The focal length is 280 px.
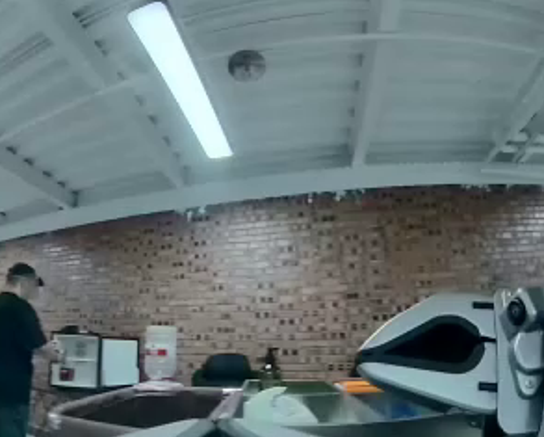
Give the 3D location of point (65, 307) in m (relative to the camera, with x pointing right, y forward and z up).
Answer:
(-2.900, 3.129, -1.174)

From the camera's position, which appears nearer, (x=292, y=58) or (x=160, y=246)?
(x=292, y=58)

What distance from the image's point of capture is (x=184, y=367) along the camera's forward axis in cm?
247.2

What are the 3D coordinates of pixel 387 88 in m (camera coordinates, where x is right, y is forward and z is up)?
(1.011, 2.413, 1.144)

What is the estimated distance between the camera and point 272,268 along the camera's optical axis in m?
2.739

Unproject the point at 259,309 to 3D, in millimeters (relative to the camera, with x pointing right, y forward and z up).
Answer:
(-109, 2575, -865)

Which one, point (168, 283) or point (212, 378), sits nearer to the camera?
point (212, 378)

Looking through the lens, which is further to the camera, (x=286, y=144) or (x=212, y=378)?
(x=286, y=144)

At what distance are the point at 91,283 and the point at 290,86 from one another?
10.980 ft

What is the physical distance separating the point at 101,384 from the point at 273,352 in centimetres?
188.6

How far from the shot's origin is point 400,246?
259.0 centimetres

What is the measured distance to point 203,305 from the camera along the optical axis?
2710 mm

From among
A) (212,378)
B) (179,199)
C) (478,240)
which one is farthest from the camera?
(179,199)

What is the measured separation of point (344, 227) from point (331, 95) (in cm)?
122.1

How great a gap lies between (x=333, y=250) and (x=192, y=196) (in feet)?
5.964

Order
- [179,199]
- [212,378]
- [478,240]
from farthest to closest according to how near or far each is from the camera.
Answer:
1. [179,199]
2. [478,240]
3. [212,378]

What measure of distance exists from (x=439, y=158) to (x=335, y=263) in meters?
1.755

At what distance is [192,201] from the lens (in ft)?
11.030

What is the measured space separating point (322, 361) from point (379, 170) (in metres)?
1.984

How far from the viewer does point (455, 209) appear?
2654 mm

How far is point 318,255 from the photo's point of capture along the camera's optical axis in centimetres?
270.2

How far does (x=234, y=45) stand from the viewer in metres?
2.043

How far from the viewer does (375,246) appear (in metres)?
2.635
